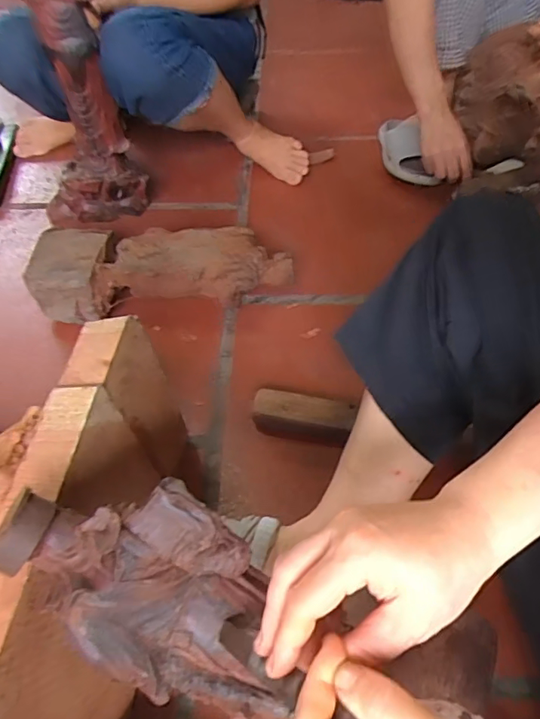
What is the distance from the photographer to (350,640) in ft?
0.867

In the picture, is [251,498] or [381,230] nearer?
[251,498]

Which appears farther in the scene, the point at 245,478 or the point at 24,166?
the point at 24,166

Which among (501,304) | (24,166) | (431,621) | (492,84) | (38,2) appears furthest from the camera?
(24,166)

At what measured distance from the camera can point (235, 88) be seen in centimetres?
93.4

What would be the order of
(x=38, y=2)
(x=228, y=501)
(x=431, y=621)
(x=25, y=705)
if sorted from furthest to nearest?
(x=38, y=2) → (x=228, y=501) → (x=25, y=705) → (x=431, y=621)

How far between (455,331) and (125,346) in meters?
0.292

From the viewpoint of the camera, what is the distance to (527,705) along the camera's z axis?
44.5 centimetres

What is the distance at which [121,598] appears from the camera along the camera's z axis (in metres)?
0.302

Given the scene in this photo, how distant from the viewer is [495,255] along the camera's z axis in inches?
16.78

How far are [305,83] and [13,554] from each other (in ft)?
4.460

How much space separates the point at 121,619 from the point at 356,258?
31.22 inches

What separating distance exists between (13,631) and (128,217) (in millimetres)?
789

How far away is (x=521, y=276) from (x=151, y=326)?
520 millimetres

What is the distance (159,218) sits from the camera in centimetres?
94.8

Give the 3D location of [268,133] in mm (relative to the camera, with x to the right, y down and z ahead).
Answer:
(-2, -459, 1010)

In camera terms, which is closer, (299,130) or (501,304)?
(501,304)

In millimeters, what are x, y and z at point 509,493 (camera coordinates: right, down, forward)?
(137, 76, 284)

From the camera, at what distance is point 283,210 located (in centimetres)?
95.9

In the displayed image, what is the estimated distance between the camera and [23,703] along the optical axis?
304 mm

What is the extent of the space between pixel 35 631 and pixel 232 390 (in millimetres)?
407

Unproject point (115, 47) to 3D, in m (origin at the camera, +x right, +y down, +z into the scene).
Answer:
(-0.211, -0.428, 0.681)

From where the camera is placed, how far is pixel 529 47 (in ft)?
2.745
